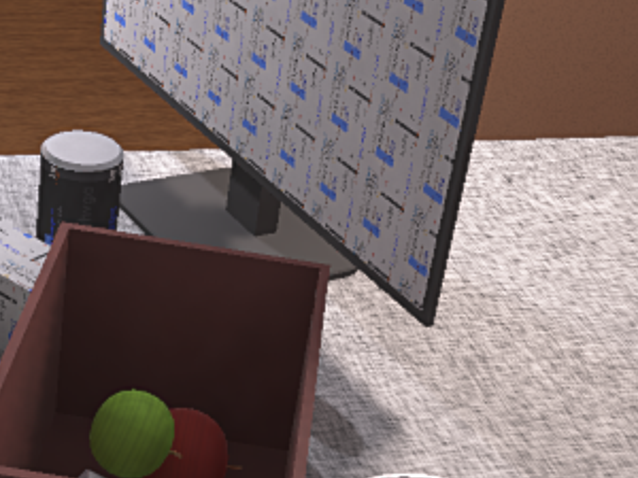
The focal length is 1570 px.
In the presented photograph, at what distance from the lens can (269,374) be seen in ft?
3.897

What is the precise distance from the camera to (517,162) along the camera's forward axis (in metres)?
1.750

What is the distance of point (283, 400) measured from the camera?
1.198 meters

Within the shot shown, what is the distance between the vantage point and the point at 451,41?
1.189 metres

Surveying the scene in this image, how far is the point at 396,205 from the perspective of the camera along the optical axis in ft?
4.200

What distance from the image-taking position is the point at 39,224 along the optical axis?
1404mm

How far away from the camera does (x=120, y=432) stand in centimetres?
104.7

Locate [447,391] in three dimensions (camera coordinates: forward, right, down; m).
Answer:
(1.332, 0.108, 0.130)

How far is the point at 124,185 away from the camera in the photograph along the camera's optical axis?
1549 millimetres

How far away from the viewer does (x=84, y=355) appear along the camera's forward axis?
3.906 ft
